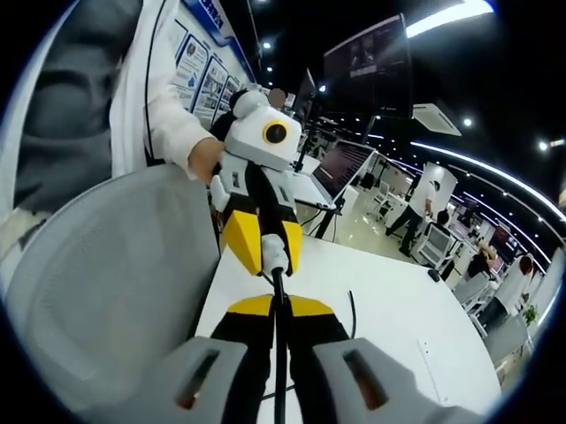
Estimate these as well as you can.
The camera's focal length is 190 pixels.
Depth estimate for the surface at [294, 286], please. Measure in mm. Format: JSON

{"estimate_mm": 439}

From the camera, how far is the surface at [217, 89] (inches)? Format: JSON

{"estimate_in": 96.4}

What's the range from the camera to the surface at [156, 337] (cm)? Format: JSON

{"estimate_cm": 19.0}

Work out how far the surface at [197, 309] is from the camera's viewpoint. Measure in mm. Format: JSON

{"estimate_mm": 315}

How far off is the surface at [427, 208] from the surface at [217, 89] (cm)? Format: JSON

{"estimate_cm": 418.8}

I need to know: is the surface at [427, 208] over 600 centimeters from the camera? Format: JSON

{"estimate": false}

